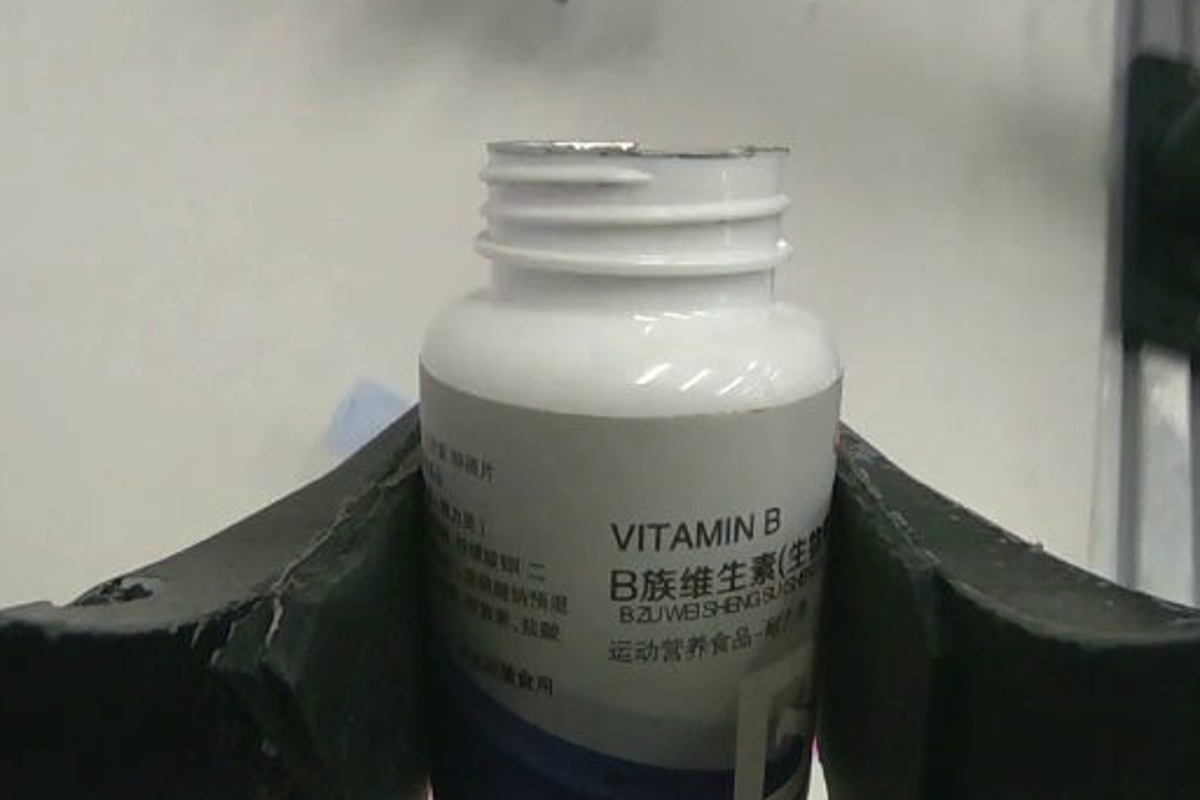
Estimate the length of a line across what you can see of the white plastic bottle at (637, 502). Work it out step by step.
Actual span ≈ 4.4 cm
Endpoints: (431, 502), (826, 502)
Span in pixels = 826 - 431 = 395 px
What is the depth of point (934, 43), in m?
0.503
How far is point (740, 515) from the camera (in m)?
0.093
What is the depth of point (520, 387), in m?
0.091
